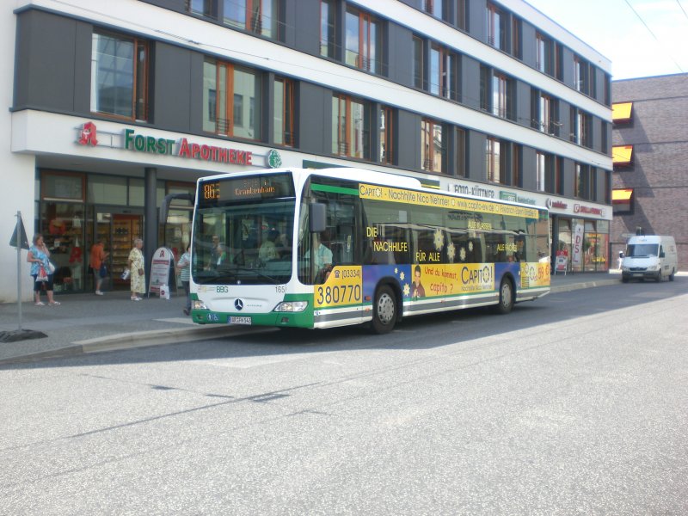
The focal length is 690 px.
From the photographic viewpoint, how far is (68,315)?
14.7m

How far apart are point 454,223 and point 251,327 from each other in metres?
5.08

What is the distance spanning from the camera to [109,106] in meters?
18.2

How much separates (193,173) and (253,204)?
31.7ft

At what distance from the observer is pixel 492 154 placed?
35.2 meters

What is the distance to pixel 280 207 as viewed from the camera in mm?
11547

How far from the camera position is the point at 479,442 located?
552cm

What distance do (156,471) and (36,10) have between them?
15.0 m

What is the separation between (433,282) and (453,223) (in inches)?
65.4

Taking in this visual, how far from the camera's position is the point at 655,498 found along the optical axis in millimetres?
4328

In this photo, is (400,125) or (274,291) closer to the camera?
(274,291)

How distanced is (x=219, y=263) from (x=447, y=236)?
550 centimetres

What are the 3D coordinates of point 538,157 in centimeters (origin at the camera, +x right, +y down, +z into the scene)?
(1121, -577, 3984)

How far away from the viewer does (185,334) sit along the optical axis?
501 inches

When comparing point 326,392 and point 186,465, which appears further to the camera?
point 326,392

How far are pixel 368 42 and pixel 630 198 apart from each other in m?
40.5

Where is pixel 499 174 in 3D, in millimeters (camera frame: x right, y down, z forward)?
(8072, -4360, 36000)

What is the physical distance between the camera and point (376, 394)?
738cm

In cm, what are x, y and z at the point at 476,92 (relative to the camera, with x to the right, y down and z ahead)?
(641, -798, 3338)

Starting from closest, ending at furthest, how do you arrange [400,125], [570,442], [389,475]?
[389,475] → [570,442] → [400,125]

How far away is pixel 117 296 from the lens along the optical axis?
1955 cm

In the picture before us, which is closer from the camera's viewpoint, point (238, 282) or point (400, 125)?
point (238, 282)

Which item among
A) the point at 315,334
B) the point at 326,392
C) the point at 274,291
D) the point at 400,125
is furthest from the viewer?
the point at 400,125
